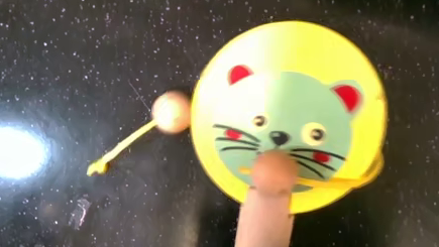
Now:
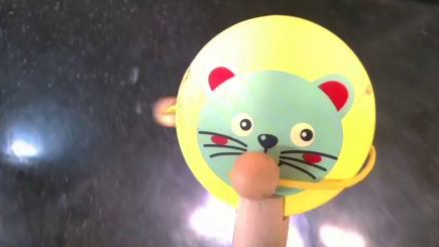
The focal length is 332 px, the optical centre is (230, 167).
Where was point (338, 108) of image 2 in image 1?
moved
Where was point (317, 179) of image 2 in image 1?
moved
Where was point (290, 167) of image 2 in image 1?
moved
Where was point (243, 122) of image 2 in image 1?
moved
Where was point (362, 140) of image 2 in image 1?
moved
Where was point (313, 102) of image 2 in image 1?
moved
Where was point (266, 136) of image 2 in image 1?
moved
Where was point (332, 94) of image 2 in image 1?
moved
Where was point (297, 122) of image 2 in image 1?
moved
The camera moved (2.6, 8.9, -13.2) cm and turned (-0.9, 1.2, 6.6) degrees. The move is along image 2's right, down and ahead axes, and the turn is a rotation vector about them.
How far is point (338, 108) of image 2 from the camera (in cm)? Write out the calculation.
Match in image 1: it moved, so can't triangulate
Estimated depth ≈ 7.8 cm
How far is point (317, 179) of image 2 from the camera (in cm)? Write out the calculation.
Match in image 1: it moved, so can't triangulate
Estimated depth ≈ 8.2 cm
